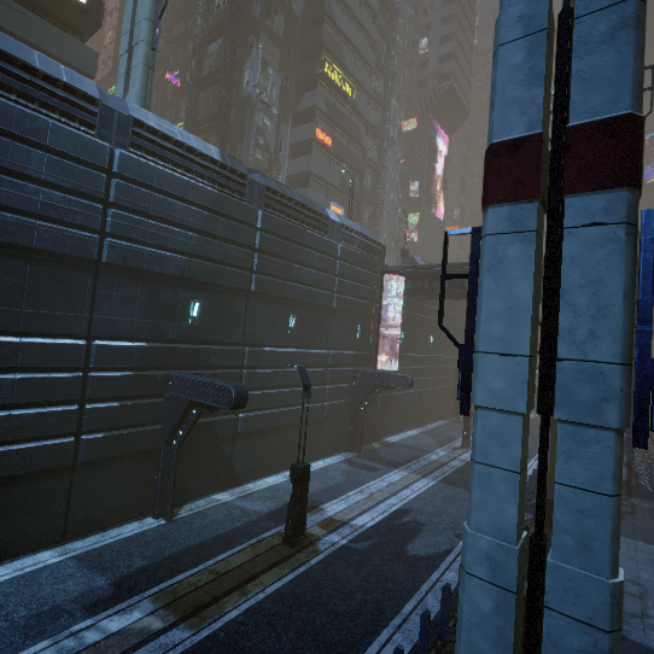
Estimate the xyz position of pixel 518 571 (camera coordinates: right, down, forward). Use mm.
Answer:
(2946, 3745, 6014)

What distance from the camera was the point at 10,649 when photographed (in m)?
7.86

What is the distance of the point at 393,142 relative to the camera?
169 feet

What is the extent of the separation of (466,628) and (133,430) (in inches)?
429

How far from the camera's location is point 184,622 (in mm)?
8958

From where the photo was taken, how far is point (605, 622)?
17.3 ft

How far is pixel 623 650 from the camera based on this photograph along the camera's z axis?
29.7ft

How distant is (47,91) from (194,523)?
14.1 metres

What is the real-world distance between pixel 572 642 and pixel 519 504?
177cm

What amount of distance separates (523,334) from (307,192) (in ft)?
99.8

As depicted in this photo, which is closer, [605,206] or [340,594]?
[605,206]

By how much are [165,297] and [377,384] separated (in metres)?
13.0

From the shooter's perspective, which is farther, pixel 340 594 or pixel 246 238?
pixel 246 238

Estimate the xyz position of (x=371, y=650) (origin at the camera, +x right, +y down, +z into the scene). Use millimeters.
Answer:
(955, 6949, 8505)

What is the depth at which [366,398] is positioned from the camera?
2284cm

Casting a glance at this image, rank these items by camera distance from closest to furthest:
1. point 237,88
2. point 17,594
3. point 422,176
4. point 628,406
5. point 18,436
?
1. point 628,406
2. point 17,594
3. point 18,436
4. point 237,88
5. point 422,176

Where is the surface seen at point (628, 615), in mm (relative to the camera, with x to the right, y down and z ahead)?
(7945, 7597, 10308)

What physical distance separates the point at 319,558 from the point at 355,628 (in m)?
2.87

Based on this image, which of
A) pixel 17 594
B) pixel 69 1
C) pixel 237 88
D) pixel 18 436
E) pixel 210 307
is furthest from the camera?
pixel 237 88

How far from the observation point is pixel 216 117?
29917 millimetres

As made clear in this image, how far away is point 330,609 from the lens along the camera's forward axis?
966 cm

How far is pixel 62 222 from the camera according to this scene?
1089cm

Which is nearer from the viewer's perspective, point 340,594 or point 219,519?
point 340,594
